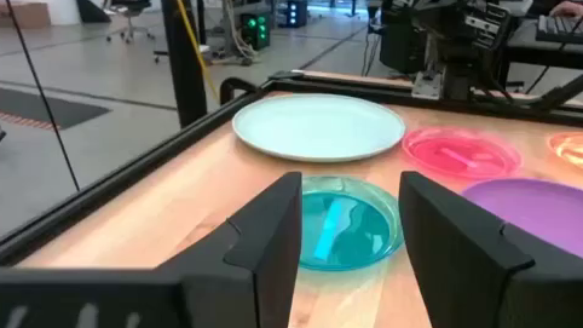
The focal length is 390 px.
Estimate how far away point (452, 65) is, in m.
0.72
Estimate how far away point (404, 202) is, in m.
0.10
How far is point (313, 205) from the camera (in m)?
0.43
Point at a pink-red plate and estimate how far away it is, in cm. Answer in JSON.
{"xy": [461, 153], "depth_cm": 55.7}
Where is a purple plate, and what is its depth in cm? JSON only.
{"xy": [576, 219], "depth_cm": 41.1}
